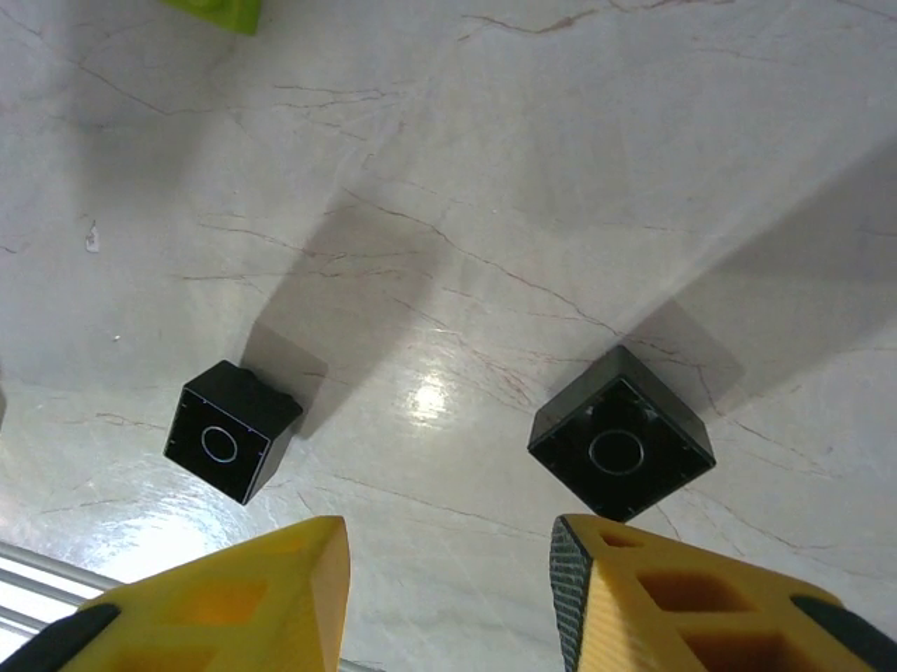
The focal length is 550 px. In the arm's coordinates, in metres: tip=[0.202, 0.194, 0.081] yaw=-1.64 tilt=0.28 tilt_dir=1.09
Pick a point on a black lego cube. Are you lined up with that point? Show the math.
Black lego cube: pixel (618, 437)
Spot straight below the gripper: (514, 377)
Offset right in the image ≈ 0.028 m
Offset up in the image ≈ -0.004 m
Image right, in the arm's axes = (cos(yaw), sin(yaw)) = (cos(-1.64), sin(-1.64)) = (-0.069, -0.998)
Image up, in the arm's axes = (-sin(yaw), cos(yaw)) = (0.998, -0.069)
Move = offset right * image right + offset up * image up = 0.028 * (-0.069, -0.998) + (-0.004) * (0.998, -0.069) = (-0.006, -0.028) m
New position = tip + move = (0.202, 0.194) + (-0.006, -0.028) = (0.196, 0.166) m
Length of the move = sqrt((-0.006)^2 + (-0.028)^2) = 0.029 m
Lined up (within 0.02 m)? 0.029 >= 0.02, so no
